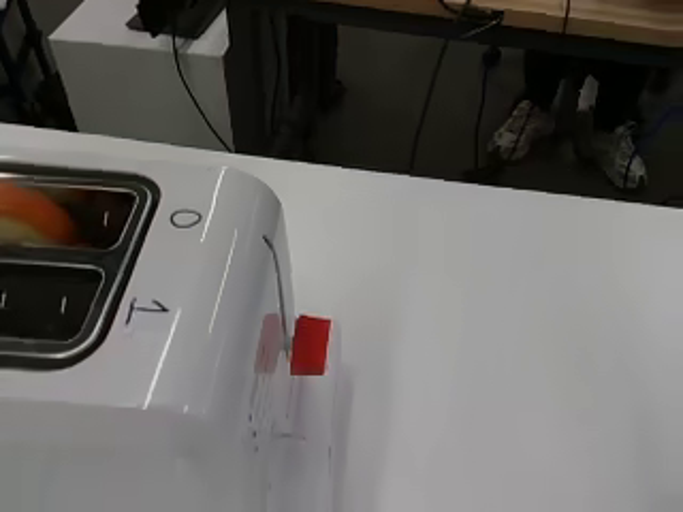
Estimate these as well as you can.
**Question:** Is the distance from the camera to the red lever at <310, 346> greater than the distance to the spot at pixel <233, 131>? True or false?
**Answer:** false

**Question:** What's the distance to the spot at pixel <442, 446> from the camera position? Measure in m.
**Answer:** 0.435 m, roughly.

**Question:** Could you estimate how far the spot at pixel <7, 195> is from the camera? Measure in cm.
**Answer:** I'd say 29.2 cm.

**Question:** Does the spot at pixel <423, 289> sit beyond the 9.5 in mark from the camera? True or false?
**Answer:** true

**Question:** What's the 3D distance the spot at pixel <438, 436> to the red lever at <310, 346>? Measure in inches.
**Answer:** My estimate is 6.9 in.

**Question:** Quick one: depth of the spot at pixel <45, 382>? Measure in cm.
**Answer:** It's roughly 22.5 cm from the lens.

